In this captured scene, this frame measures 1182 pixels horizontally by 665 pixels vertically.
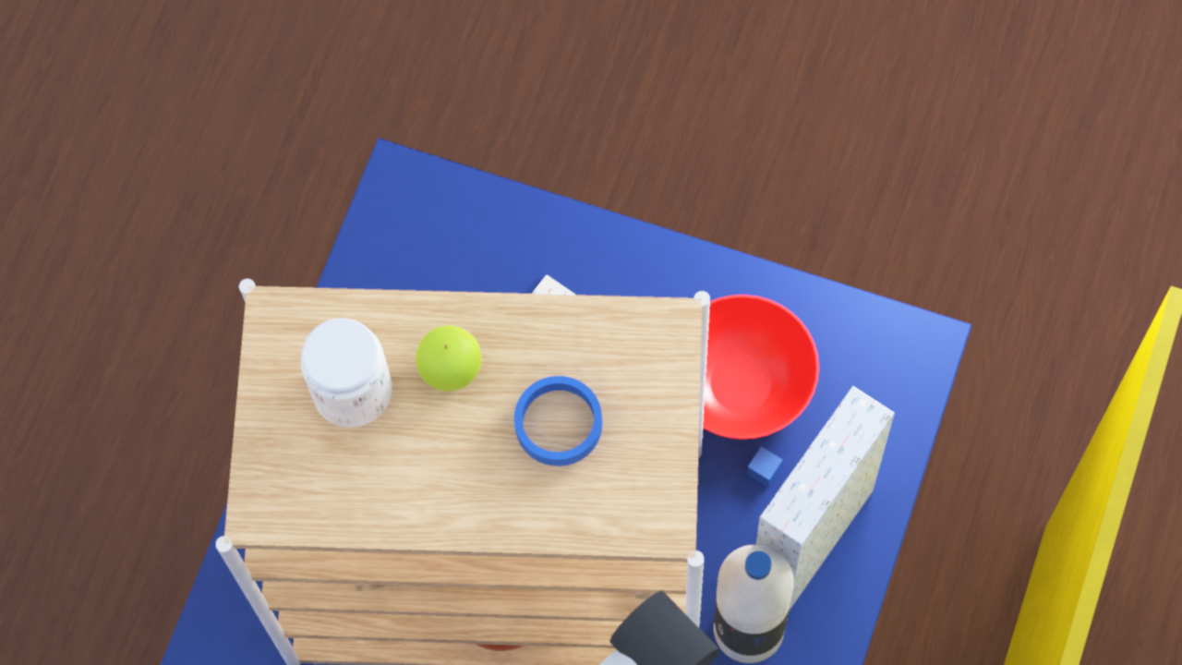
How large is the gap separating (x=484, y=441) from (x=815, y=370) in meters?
0.67

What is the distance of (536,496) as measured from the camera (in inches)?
106.18

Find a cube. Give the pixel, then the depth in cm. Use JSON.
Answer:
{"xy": [765, 466], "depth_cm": 324.8}

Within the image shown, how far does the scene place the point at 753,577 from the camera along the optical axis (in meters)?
2.92

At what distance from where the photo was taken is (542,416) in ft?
8.95

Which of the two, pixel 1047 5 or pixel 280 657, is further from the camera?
pixel 1047 5

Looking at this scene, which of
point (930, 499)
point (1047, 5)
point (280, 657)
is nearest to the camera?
point (280, 657)

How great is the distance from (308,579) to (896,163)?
1.74m

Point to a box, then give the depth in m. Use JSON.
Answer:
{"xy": [826, 487], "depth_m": 2.942}

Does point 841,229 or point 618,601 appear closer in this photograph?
point 618,601

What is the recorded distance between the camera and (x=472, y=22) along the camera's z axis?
4.36 metres

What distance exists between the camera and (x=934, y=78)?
14.120 ft

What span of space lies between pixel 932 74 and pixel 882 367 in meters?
1.11

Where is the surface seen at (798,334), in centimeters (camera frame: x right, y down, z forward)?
(26.5, 0.3, 328.7)

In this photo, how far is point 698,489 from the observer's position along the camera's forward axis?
3.27 m

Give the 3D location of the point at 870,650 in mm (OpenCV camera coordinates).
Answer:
(431, 491, 3972)

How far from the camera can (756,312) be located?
3307 mm

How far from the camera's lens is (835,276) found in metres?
4.19

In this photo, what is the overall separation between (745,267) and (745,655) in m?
0.53
